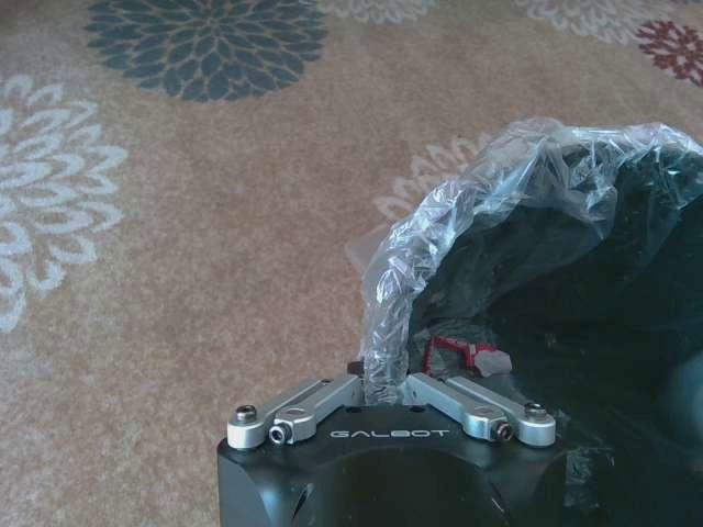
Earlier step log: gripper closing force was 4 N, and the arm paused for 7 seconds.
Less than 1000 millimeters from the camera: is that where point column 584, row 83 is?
Yes
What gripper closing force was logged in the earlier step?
The logged gripper closing force was 4 N.
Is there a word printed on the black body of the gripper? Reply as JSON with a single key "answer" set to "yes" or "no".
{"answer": "yes"}
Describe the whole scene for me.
A black gripper with silver fingers reaches in from the bottom of the view, at the rim of a dark bin lined with clear plastic. A bit of red and white litter lies inside the bin. Around it is a beige carpet with large flower patterns in white, grey-blue and red.
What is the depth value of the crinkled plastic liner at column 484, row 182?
154 millimeters
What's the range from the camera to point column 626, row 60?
831 millimeters
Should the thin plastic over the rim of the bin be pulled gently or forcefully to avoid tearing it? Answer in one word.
Gently
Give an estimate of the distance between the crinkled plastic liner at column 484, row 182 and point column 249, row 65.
628 millimeters
